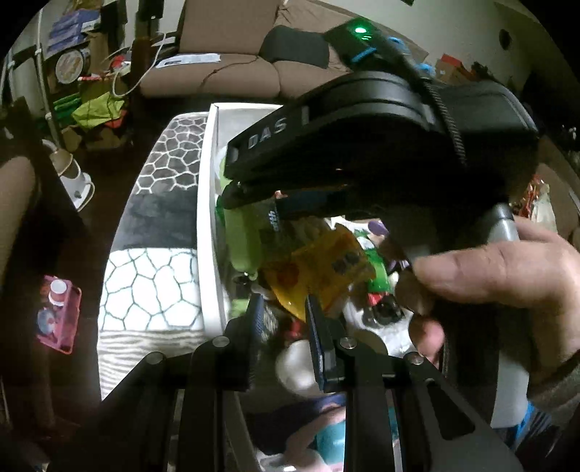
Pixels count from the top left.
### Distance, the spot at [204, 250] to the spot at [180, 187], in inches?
I get 8.0 in.

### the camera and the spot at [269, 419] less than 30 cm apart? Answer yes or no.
yes

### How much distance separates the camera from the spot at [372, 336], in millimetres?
Roughly 164 mm.

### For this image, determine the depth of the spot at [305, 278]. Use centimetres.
Roughly 17.3 cm from the viewpoint.

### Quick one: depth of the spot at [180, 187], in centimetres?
The depth is 27.5 cm.

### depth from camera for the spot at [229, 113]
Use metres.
Maybe 0.240 m.

